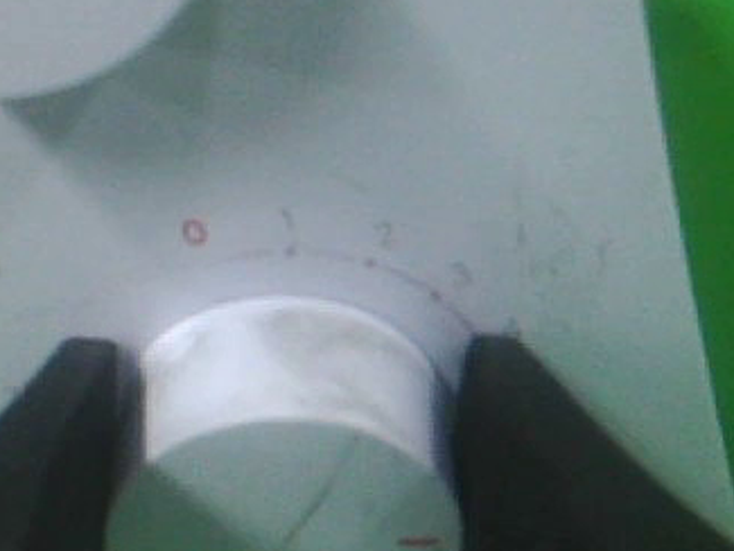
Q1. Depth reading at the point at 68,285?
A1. 115mm

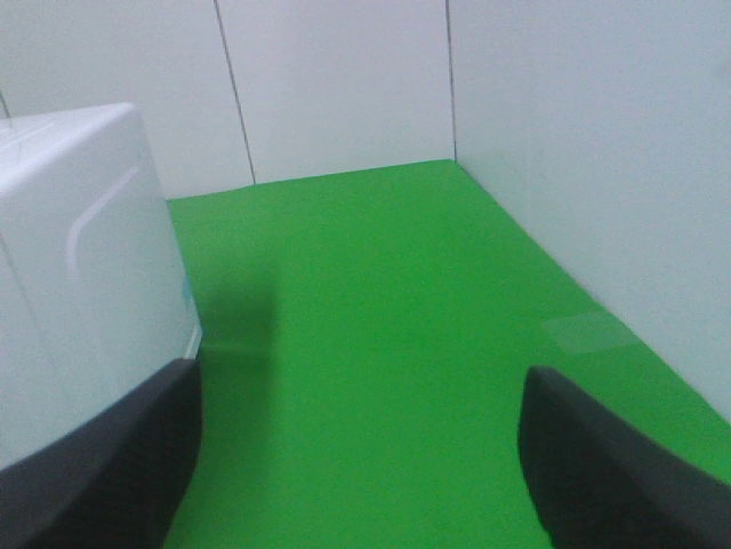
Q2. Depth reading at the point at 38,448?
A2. 269mm

